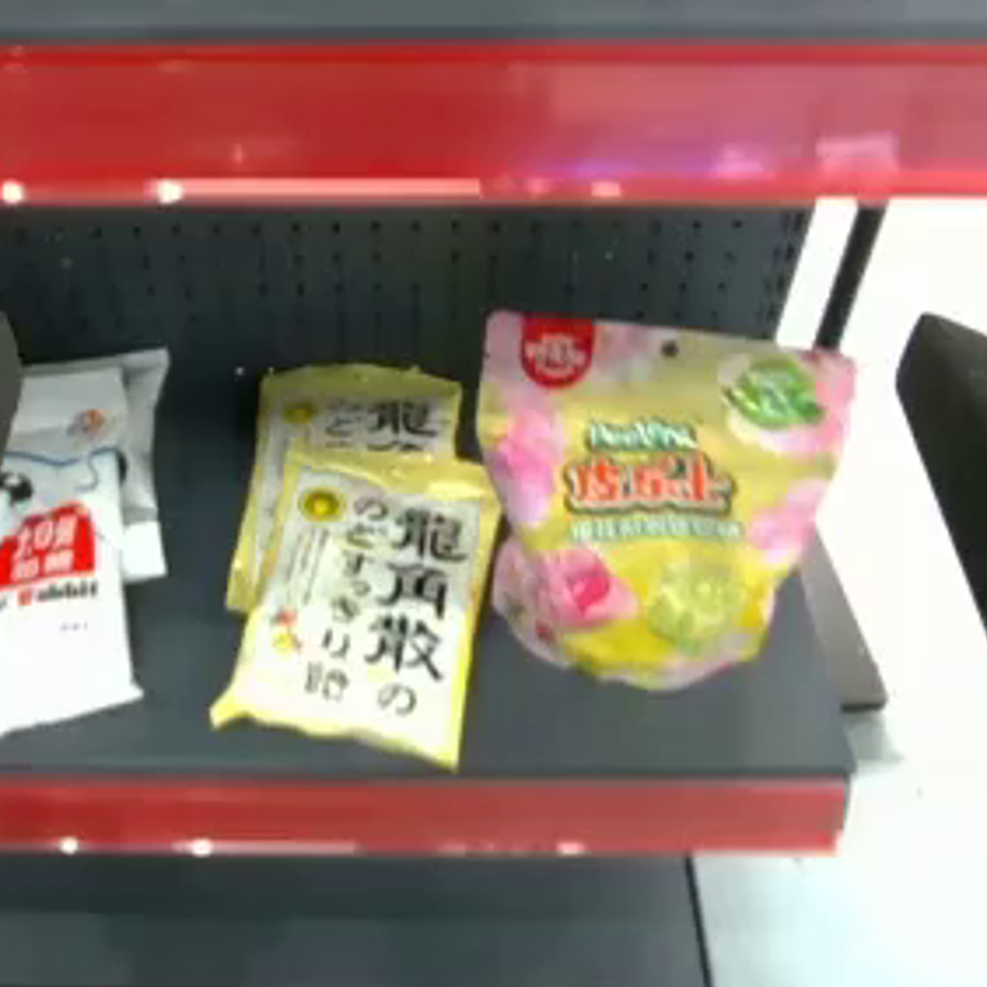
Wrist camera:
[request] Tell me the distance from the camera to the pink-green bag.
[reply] 564 millimeters
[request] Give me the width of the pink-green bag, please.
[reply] 157 millimeters
